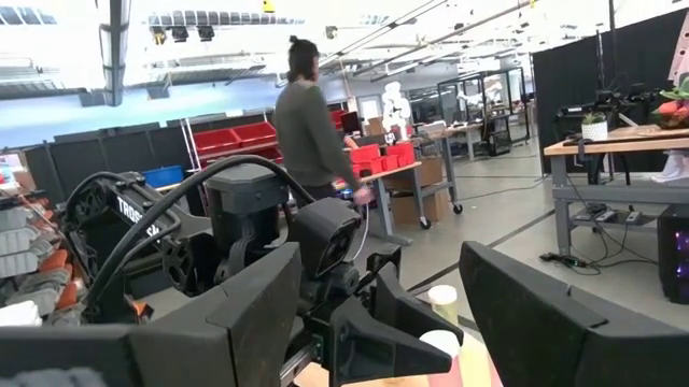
I need the offset from my fingertips to the pink bottle along my own left/right, up/down and forward/back axes. [inches] Format: JSON Use signs: + is right and up and forward.
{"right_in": 2.2, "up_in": -4.8, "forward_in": 3.7}
